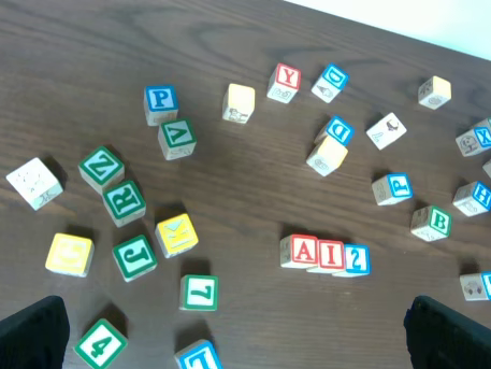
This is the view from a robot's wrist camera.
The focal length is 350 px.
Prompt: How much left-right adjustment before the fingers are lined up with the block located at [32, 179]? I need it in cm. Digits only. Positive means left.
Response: 17.4

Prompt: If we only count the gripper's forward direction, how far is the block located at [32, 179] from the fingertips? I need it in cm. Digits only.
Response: 20.3

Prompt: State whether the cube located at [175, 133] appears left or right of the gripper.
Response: left

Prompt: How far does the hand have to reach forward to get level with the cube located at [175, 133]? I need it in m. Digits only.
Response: 0.270

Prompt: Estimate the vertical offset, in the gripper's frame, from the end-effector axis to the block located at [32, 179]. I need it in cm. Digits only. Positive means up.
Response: -4.8

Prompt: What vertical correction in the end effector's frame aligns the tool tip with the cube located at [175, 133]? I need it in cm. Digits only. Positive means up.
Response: -2.8

